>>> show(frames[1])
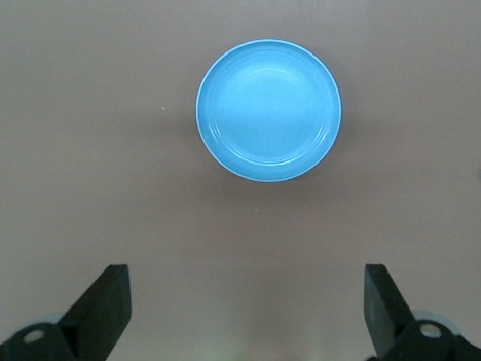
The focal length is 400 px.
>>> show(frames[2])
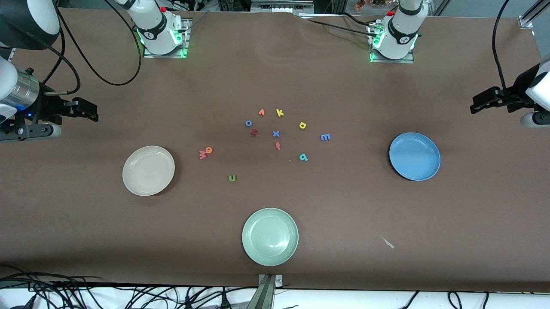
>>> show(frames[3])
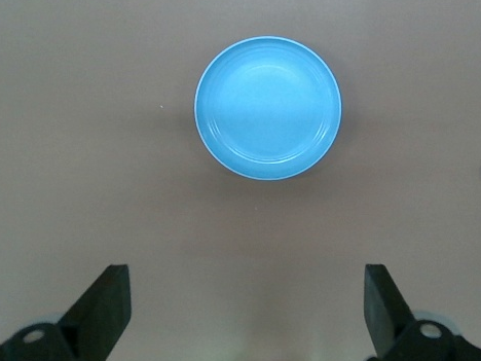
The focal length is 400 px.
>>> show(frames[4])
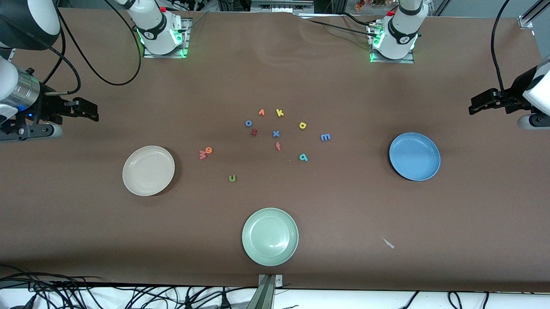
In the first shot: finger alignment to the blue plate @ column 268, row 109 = 0.1in right / 1.8in up.
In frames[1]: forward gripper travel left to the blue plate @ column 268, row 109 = 15.9in.
